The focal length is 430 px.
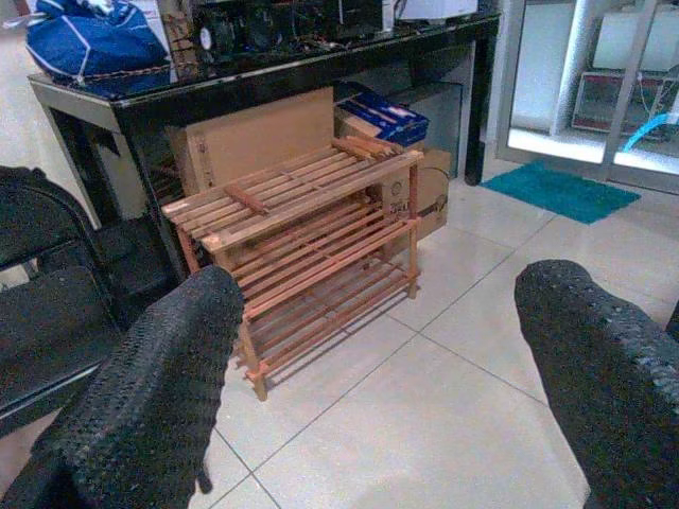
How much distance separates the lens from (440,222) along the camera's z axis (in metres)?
1.551

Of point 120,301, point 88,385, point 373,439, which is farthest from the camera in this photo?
point 373,439

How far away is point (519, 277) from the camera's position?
0.102 meters

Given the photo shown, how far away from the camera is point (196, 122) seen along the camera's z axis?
3.077 feet

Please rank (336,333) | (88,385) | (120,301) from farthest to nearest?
(336,333) → (120,301) → (88,385)

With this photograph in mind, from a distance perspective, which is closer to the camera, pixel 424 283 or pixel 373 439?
pixel 373 439

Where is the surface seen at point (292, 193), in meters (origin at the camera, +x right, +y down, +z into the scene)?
(-0.108, -0.135, 0.944)

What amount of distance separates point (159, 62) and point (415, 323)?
1.001 metres

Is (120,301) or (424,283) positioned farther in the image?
(424,283)

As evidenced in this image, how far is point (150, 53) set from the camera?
45.29 inches

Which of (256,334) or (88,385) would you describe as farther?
(256,334)

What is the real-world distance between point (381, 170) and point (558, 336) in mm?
948

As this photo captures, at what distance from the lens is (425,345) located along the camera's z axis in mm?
1112

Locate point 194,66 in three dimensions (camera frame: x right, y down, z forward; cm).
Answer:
(-35.7, -45.9, 104.0)

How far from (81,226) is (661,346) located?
27.52 inches

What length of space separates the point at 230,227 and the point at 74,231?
0.889 feet

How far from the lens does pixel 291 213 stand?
863 millimetres

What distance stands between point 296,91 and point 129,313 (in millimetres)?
667

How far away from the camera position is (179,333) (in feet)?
0.233

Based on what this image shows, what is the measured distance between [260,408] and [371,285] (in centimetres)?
47.8

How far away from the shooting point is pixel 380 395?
0.997 metres

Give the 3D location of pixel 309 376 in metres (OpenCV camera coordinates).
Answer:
(-0.080, 0.299, 1.057)

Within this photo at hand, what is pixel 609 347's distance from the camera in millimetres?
68
